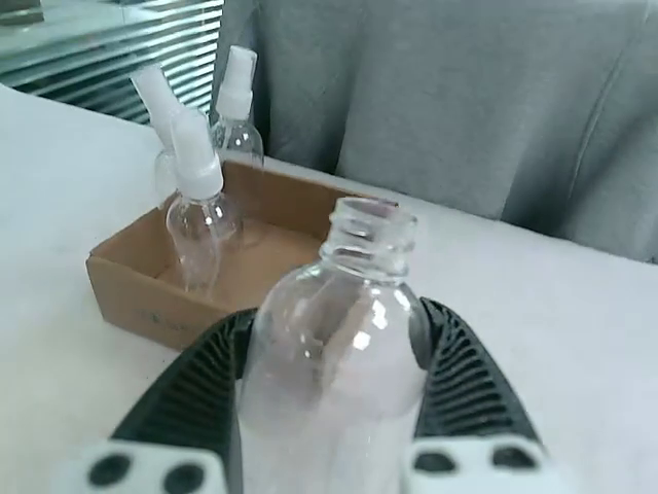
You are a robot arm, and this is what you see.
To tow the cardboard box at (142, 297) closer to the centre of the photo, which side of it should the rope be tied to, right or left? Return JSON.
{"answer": "right"}

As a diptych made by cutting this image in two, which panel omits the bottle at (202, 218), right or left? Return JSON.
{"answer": "right"}

